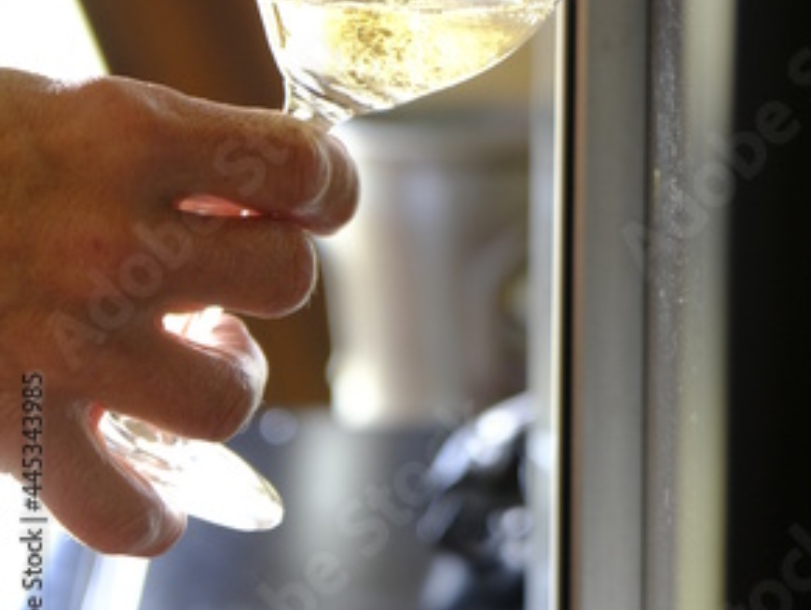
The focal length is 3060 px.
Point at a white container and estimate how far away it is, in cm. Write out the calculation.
Pixel: (432, 267)
Edge pixels: (406, 421), (454, 110)
Apparent size = sqrt((454 - 406)^2 + (421 - 110)^2) = 315 px
Real size: about 20.7 cm
Depth = focal length * real size / apparent size = 3060 * 20.7 / 315 = 201.1 cm
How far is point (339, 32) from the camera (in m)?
0.631
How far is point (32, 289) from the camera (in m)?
0.580
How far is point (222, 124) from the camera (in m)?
0.577
